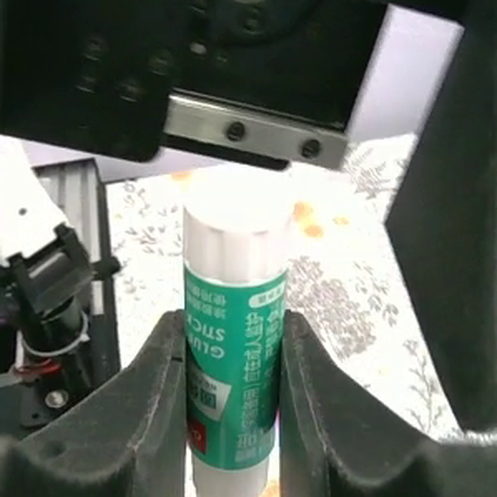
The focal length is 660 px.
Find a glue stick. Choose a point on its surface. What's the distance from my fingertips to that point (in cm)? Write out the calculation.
Where the fingertips would meet: at (238, 325), depth ≈ 14.9 cm
Glue stick: at (238, 208), depth ≈ 11.0 cm
Ahead = object depth - fingertip depth = 11.0 - 14.9 = -3.9 cm
Right of the fingertips ≈ 0.0 cm
Down from the fingertips ≈ -2.5 cm
Distance = √(ahead² + right² + down²) = √((-3.9)² + 0.0² + (-2.5)²) = 4.6 cm
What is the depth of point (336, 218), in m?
0.777
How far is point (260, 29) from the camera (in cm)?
15.8
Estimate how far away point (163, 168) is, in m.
0.880
